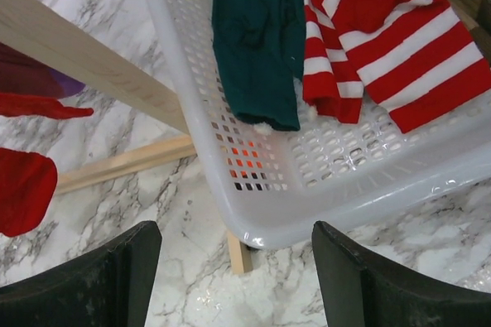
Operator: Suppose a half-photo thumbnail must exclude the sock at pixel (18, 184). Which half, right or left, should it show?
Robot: Right
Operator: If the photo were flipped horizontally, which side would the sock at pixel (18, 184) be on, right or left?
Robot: Right
